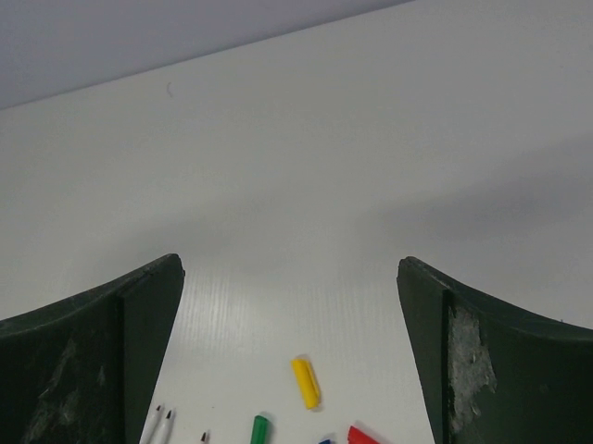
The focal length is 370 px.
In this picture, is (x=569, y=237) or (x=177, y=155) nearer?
(x=569, y=237)

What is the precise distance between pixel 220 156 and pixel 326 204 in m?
0.16

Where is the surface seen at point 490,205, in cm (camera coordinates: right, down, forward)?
(17.8, -1.3, 34.4)

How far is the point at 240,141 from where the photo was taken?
1.523 feet

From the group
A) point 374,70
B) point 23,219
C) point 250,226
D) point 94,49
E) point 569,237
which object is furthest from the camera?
point 94,49

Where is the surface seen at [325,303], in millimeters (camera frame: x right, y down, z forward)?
(21, 80, 345)

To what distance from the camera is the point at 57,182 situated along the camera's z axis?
0.52 meters

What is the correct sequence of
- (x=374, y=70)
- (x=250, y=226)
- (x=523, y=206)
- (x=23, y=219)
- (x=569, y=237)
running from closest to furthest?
(x=569, y=237)
(x=523, y=206)
(x=250, y=226)
(x=374, y=70)
(x=23, y=219)

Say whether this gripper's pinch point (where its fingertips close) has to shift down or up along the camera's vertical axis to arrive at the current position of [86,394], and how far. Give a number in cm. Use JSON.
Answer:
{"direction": "down", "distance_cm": 2.5}

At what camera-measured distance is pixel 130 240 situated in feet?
1.45

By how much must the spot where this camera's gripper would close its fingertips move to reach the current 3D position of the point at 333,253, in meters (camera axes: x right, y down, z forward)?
(0.033, 0.018, 0.216)

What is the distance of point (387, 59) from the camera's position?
458 mm

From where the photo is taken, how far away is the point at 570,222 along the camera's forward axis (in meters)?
0.32

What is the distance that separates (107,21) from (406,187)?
474mm

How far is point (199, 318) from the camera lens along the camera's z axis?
1.220 feet

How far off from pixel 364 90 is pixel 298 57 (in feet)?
0.39

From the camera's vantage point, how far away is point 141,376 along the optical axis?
0.371ft

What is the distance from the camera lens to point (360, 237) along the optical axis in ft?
1.20

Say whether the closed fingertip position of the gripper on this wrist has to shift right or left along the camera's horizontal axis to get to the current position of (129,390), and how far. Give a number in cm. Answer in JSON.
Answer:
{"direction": "left", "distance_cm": 4.8}

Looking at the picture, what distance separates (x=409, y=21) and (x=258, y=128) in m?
0.24

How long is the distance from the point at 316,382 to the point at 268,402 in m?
0.05

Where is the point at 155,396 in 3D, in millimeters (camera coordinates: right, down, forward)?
(-143, 171, 348)

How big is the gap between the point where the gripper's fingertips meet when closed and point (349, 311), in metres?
0.20

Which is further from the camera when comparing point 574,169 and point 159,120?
point 159,120

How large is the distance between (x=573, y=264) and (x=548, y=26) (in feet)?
0.95

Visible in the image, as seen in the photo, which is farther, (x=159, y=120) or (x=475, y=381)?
(x=159, y=120)

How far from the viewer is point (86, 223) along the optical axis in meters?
0.47
